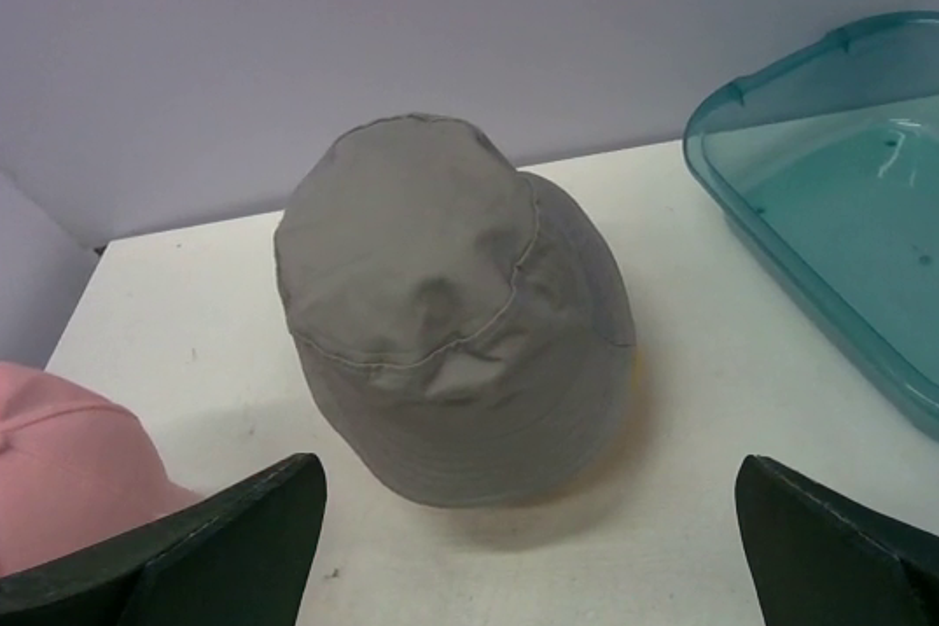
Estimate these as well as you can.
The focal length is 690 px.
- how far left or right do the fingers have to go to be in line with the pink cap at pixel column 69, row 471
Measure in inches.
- left by 9.4 inches
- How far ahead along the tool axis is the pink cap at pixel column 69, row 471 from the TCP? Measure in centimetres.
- around 11.1 centimetres
